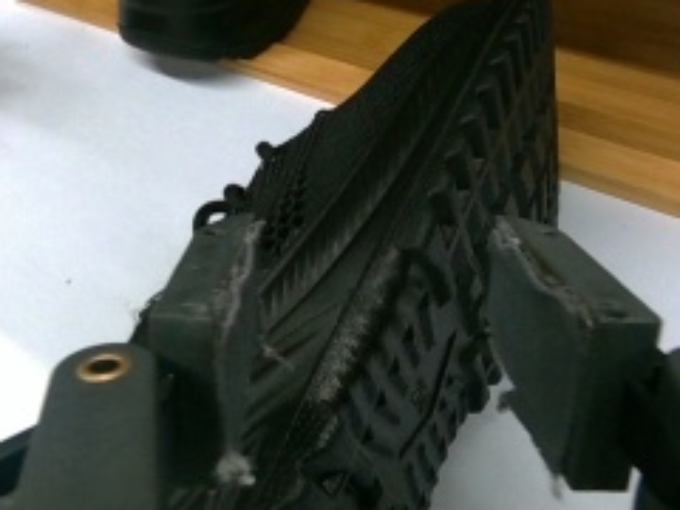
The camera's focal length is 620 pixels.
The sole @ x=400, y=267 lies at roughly 4.9 inches from the camera.
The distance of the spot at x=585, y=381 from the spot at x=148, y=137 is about 10.2 inches.
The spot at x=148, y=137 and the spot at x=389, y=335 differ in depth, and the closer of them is the spot at x=389, y=335.
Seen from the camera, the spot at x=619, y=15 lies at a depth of 12.4 inches.
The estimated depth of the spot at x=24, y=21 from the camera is 14.4 inches.
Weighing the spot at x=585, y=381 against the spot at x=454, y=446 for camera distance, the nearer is the spot at x=585, y=381.
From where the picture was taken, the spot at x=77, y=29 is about 14.0 inches away.
